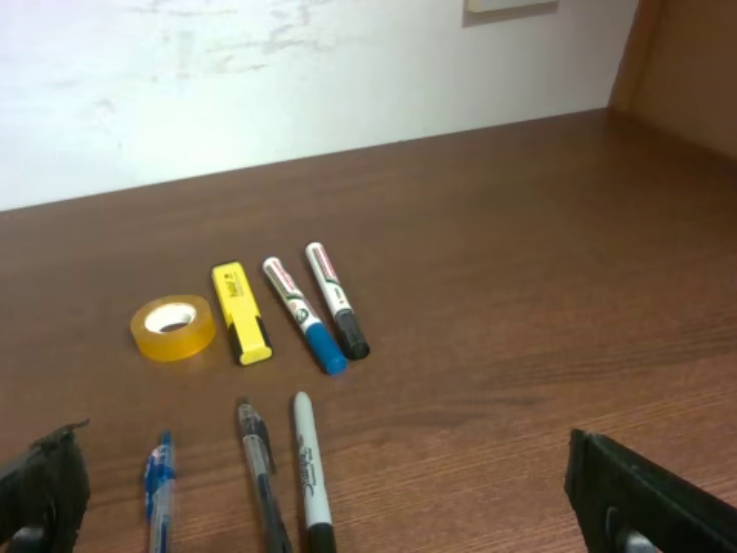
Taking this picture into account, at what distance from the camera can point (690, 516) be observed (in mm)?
67

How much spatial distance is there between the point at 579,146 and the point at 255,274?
0.427 meters

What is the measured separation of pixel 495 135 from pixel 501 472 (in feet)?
1.603

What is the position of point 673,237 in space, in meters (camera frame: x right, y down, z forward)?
(0.262, -0.034, 0.447)

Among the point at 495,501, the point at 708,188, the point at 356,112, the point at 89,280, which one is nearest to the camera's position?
the point at 495,501

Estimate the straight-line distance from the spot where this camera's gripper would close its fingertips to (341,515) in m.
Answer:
0.177

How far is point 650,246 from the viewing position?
1.427 ft

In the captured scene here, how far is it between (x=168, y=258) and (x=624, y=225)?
0.416 metres

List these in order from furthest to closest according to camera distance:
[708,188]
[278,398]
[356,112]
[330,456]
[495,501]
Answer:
1. [356,112]
2. [708,188]
3. [278,398]
4. [330,456]
5. [495,501]

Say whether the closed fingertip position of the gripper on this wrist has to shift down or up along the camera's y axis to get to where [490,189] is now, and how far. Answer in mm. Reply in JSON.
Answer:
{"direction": "up", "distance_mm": 125}

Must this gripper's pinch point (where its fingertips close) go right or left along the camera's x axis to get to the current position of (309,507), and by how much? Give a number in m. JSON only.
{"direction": "left", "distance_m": 0.022}

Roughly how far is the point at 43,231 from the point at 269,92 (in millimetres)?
286

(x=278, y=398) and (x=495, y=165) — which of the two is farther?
(x=495, y=165)

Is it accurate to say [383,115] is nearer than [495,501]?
No

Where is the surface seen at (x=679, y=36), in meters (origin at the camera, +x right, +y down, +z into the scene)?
(0.367, -0.284, 0.612)

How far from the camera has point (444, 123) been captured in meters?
0.652

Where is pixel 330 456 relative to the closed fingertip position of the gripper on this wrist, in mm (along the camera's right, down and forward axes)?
(-14, 66, 182)

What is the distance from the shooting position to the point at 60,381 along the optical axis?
32.6 centimetres

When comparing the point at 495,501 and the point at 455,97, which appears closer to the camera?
the point at 495,501

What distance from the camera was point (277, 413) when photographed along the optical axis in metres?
0.301

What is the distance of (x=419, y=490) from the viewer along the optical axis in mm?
260

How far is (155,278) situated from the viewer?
0.421m

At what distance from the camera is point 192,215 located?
51.2 centimetres

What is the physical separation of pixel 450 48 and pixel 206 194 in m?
0.335

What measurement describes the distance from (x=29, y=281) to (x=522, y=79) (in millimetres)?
606

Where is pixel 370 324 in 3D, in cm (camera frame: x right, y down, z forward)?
(0.1, 3.5, 36.5)

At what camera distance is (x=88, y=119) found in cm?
51.3
